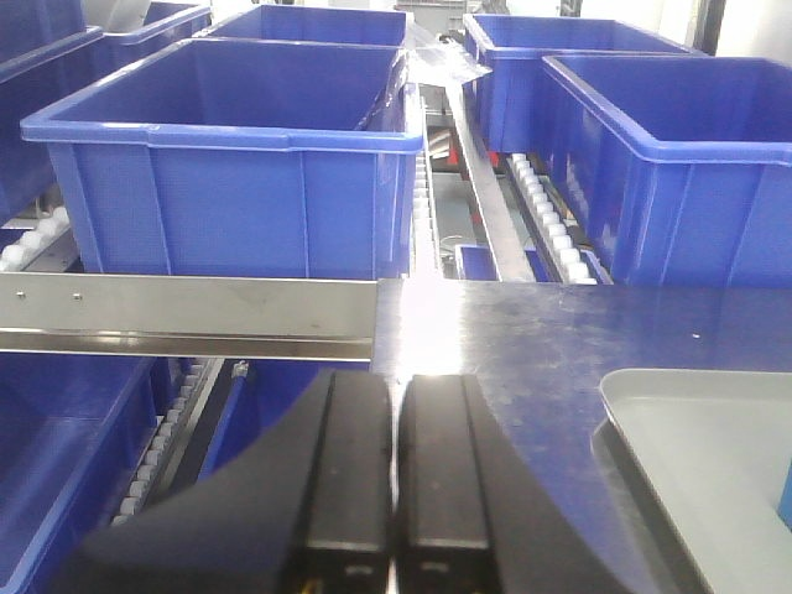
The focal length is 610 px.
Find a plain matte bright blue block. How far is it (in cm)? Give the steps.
Position in the image: (235, 157)
Edge pixels: (51, 152), (414, 163)
Apparent span = √((414 − 51)² + (163 − 152)²) = 363 px
True span ≈ 31.8 cm
Depth = focal length × true span / apparent span = 610 × 31.8 / 363 = 53.4 cm
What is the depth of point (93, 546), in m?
0.06
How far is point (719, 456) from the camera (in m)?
0.34
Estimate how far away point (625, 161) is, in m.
0.61
